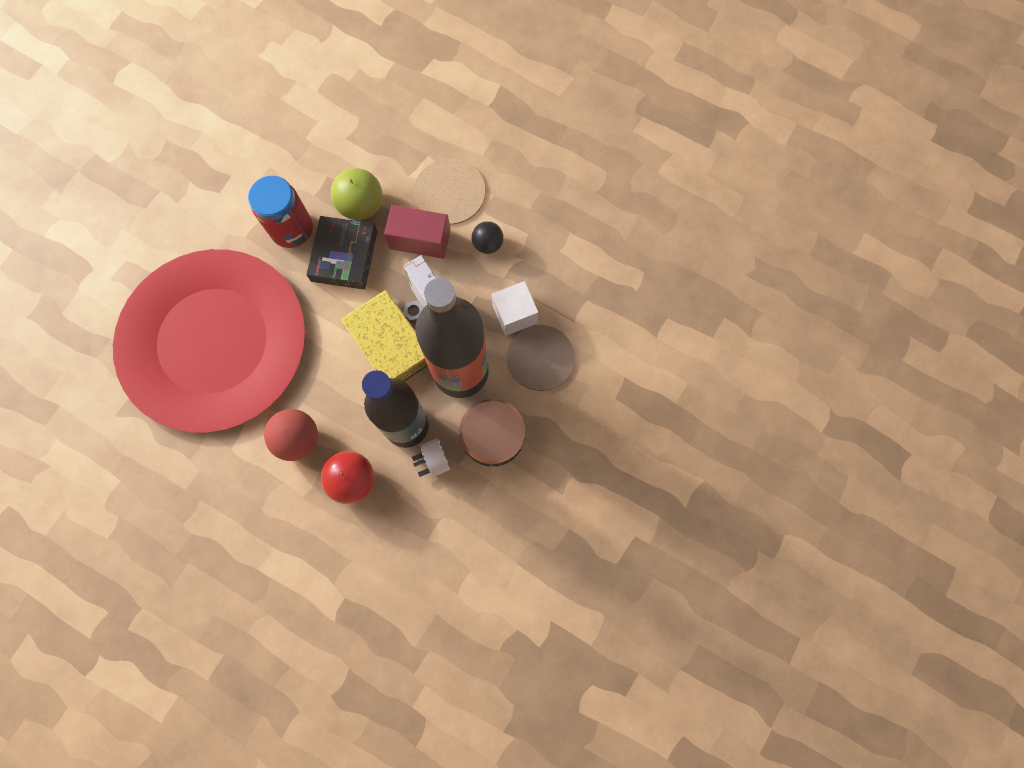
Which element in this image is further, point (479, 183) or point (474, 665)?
point (479, 183)

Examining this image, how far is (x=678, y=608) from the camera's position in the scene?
98.4cm

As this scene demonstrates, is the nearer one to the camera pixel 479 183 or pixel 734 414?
pixel 734 414

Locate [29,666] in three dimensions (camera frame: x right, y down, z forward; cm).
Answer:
(-59.8, 35.0, 97.2)

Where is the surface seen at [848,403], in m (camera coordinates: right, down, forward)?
(0.449, 0.026, 1.045)

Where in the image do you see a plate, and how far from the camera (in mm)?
(208, 340), 1067 mm

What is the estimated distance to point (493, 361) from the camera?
1.06 metres

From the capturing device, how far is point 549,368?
1.05 metres

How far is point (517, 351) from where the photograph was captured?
1.06 m

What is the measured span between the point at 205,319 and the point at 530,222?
1.539ft

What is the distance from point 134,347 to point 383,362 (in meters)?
0.34

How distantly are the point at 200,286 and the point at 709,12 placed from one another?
0.85 m

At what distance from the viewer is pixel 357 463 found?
38.34 inches

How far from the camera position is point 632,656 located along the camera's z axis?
3.185 feet

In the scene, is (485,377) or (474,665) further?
(485,377)

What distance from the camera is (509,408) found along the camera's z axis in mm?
1010

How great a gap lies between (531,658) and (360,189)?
2.129ft

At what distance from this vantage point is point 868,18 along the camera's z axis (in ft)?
3.89

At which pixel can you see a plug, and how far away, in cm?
[432, 458], 98.8 cm
